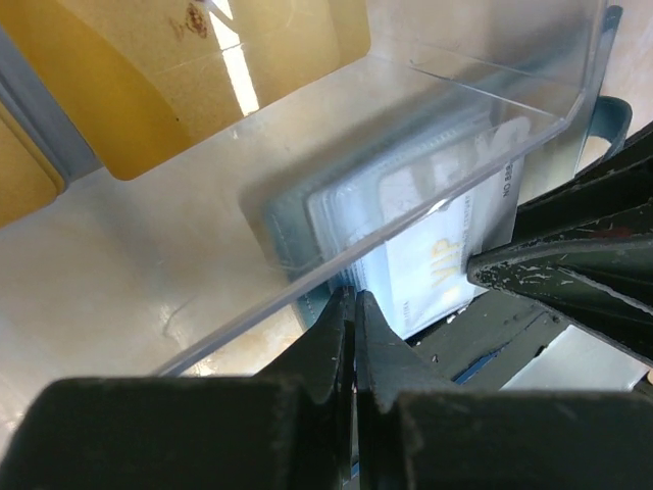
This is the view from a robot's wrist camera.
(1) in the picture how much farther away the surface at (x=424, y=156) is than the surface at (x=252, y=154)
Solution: 2.5 cm.
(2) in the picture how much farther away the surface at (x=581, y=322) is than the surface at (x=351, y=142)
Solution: 2.7 cm.
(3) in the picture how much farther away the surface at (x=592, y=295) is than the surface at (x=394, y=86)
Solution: 2.5 cm.
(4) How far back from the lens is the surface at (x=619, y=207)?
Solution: 13.9 cm.
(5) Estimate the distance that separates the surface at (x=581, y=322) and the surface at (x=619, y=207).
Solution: 4.5 cm.
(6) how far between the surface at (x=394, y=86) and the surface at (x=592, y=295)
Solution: 10.3 cm.
